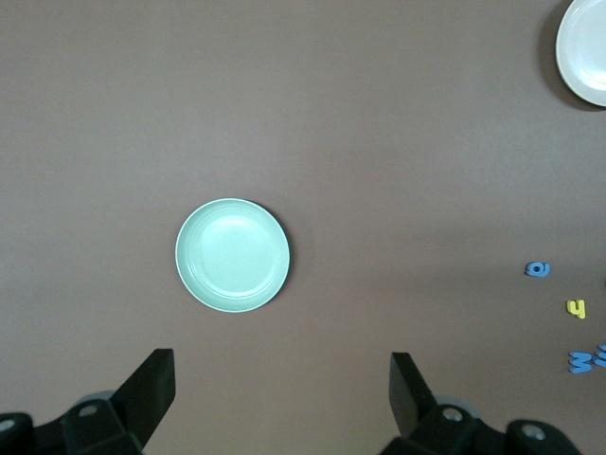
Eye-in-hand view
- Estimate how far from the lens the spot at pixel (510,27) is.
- 58.8 centimeters
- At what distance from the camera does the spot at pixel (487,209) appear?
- 62.3 centimeters
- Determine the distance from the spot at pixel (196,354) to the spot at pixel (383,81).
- 58.8 centimeters
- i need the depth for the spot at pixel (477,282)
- 63.8 centimeters
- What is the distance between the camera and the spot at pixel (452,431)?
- 9.7 centimeters
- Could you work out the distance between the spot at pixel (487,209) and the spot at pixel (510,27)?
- 29.5 centimeters
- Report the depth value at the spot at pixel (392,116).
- 61.4 centimeters
